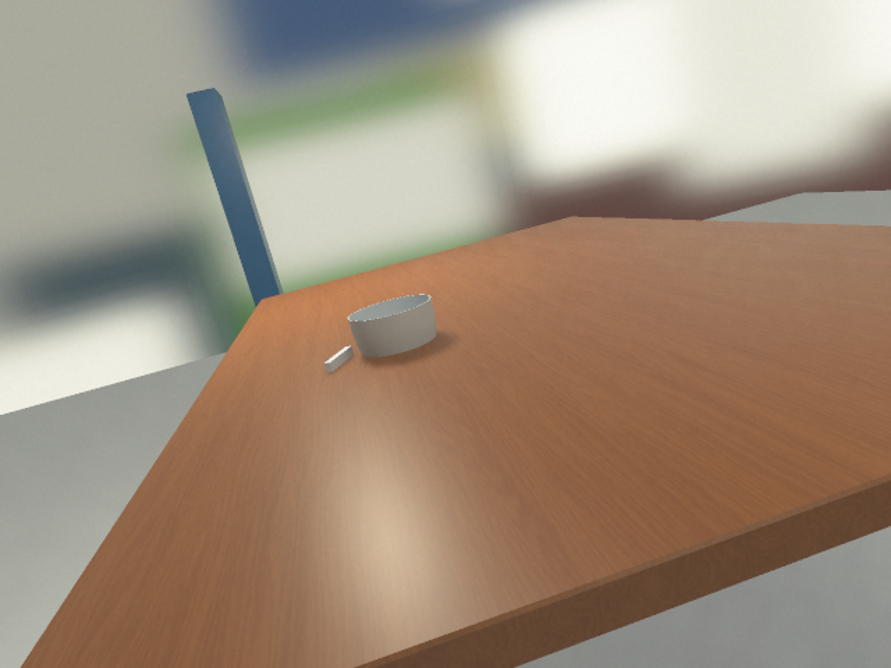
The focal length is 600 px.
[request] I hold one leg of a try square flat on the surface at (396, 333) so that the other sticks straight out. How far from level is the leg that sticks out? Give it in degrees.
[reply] roughly 5°
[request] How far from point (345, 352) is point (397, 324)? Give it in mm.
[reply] roughly 90 millimeters
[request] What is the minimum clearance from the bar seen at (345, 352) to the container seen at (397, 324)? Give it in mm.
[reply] roughly 8 millimeters
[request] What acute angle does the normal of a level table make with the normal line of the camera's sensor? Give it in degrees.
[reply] roughly 76°
